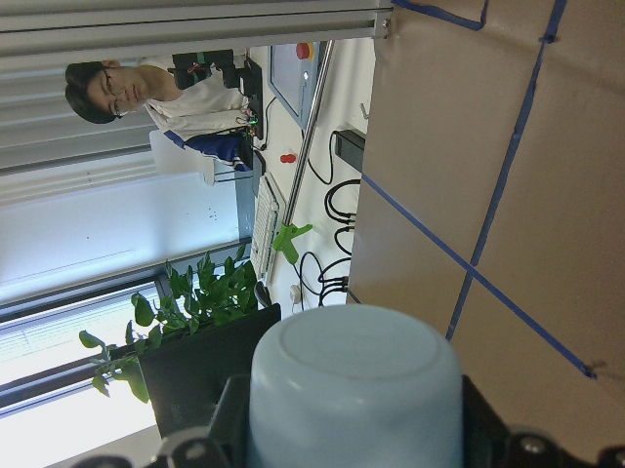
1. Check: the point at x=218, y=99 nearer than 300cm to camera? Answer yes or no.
Yes
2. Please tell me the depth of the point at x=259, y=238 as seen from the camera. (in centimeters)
Close to 144.6cm.
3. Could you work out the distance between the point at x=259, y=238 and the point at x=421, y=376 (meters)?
The distance is about 1.349m.
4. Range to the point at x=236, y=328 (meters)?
Somewhere near 0.999m.
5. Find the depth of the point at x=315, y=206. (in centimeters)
Roughly 104.5cm from the viewpoint.
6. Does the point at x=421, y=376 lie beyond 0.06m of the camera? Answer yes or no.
Yes
